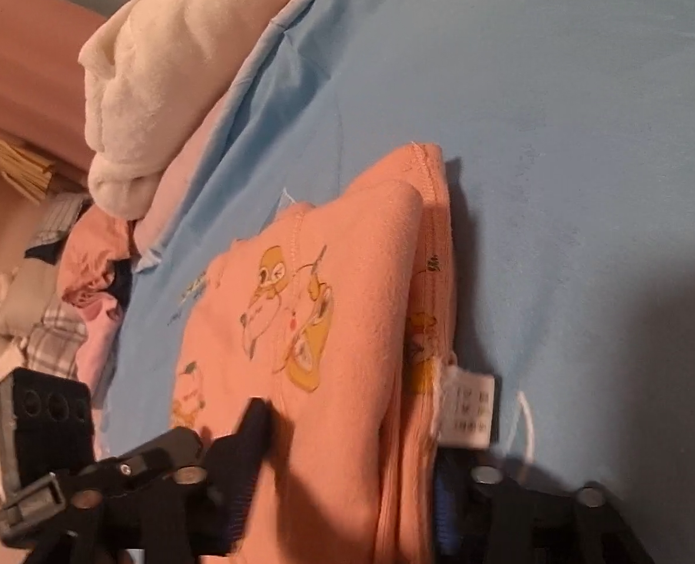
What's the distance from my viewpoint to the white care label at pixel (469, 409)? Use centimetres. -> The camera is 8.9 centimetres from the white care label at pixel (469, 409).
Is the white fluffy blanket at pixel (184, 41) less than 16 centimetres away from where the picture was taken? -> no
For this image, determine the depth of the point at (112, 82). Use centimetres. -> About 32.4 centimetres.
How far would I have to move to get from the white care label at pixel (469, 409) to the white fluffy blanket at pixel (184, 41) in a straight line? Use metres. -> The distance is about 0.430 metres.
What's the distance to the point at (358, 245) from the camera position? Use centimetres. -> It's about 10.7 centimetres away.
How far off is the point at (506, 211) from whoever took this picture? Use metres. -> I'd estimate 0.114 metres.
